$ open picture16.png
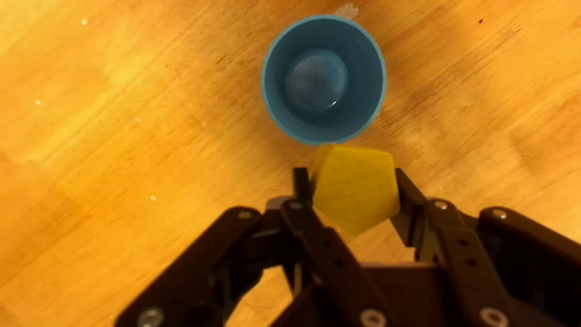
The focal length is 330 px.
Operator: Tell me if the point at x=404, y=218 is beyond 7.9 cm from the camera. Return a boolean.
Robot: True
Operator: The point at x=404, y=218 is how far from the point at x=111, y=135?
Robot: 27.4 cm
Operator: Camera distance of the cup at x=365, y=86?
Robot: 23.7 cm
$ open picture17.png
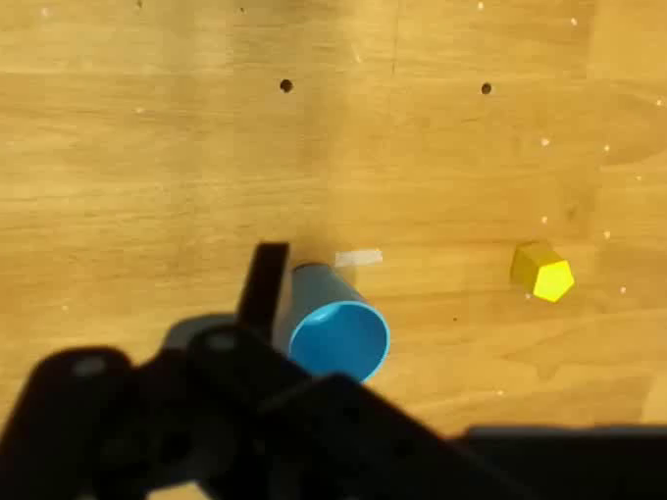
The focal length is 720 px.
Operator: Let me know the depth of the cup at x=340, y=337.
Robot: 59.6 cm
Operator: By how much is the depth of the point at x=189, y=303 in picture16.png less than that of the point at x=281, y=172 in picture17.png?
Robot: 46.5 cm
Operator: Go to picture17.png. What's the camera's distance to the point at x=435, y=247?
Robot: 61.5 cm
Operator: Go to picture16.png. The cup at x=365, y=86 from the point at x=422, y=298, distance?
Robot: 17.8 cm
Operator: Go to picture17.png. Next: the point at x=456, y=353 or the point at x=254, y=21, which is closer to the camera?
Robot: The point at x=254, y=21
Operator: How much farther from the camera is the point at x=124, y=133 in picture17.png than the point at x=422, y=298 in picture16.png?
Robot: 41.5 cm
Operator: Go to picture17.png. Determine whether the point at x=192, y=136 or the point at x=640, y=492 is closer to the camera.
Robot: The point at x=640, y=492
